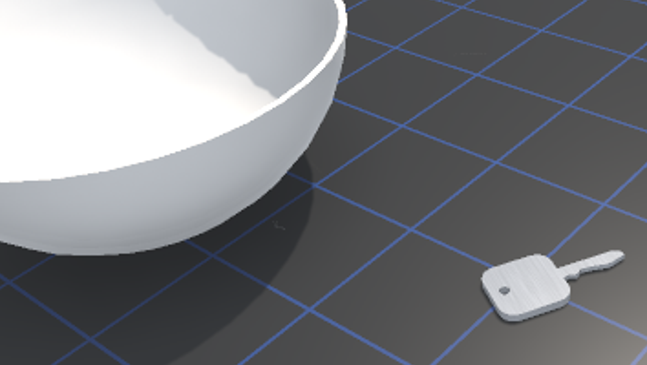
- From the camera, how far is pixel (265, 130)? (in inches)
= 14.6
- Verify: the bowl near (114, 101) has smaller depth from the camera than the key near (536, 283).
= Nope.
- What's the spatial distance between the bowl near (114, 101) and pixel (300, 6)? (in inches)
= 4.0
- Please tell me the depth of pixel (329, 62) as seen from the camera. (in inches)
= 15.4
